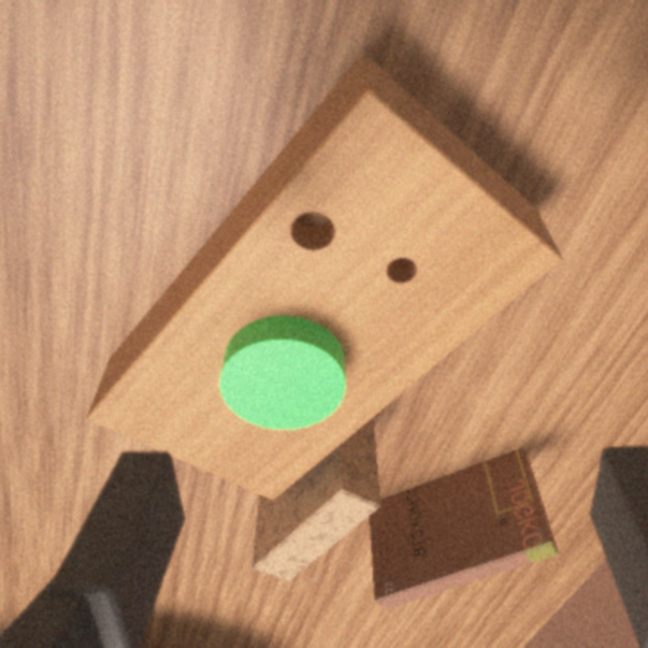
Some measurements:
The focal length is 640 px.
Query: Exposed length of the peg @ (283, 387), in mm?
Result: 10
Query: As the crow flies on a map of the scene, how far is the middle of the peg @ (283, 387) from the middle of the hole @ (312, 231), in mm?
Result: 41
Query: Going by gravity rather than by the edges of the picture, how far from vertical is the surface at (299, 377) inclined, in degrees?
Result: 90
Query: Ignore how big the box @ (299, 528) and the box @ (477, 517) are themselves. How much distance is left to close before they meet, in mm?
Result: 28
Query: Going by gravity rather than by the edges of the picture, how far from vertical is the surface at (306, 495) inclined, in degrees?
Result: 0
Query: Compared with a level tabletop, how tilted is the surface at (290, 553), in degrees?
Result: 1
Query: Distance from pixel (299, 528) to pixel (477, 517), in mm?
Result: 66
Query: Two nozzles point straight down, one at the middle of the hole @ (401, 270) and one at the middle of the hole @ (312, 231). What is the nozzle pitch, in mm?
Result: 24
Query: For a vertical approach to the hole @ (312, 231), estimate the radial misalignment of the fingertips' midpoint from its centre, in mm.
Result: 13
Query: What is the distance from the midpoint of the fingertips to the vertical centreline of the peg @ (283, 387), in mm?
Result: 41
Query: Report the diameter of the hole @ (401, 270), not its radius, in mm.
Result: 8
